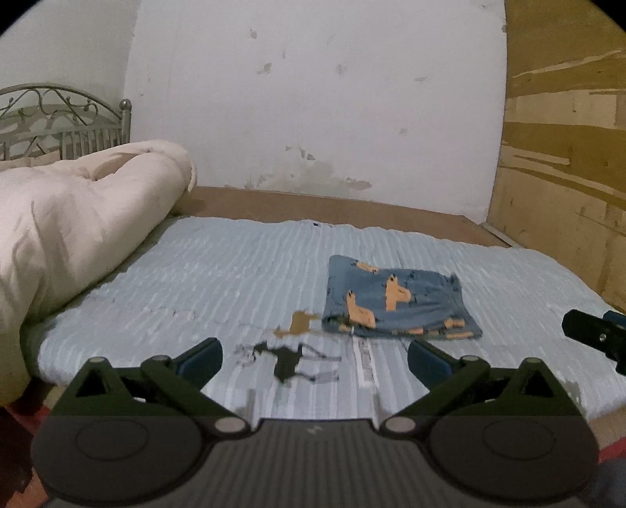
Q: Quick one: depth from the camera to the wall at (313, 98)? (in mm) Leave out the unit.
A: 1329
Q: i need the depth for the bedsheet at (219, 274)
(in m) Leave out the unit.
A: 0.489
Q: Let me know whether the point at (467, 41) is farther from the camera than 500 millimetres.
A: Yep.
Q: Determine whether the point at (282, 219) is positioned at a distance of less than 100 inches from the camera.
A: Yep.
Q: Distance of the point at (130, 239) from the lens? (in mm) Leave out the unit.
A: 487
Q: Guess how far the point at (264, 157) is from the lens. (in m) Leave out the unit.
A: 1.481
